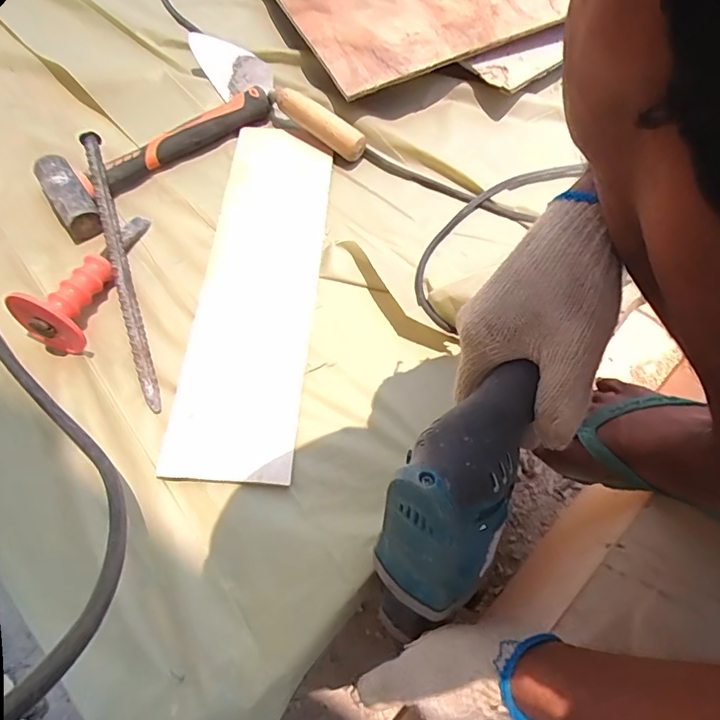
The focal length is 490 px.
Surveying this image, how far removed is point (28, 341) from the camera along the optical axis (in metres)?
0.492

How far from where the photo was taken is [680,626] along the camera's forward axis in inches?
16.46

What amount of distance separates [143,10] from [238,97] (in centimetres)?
20.1

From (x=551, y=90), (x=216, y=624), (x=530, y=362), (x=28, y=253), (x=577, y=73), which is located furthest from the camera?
(x=551, y=90)

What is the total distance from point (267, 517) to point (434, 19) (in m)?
0.623

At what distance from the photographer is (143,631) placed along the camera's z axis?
40.1 cm

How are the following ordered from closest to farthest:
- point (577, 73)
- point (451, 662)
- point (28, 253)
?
point (577, 73), point (451, 662), point (28, 253)

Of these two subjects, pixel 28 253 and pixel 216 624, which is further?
pixel 28 253

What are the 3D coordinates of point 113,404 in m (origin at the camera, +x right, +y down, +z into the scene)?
(-0.234, 0.042, 0.464)

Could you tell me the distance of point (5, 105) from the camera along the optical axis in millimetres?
573

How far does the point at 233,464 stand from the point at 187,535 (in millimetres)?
71

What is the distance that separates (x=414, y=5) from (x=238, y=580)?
0.699 meters

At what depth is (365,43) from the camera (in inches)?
23.46

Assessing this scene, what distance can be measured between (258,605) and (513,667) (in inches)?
8.13

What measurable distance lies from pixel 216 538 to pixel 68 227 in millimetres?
358

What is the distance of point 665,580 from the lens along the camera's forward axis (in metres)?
0.432

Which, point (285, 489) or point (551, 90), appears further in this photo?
point (551, 90)

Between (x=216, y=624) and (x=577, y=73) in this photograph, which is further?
(x=216, y=624)

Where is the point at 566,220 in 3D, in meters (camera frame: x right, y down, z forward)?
(0.121, -0.082, 0.287)

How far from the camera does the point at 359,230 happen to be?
55.2cm

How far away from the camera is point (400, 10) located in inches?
24.55

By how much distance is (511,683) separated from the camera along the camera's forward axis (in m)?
0.300

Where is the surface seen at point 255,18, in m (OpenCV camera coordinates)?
(-0.141, -0.460, 0.658)
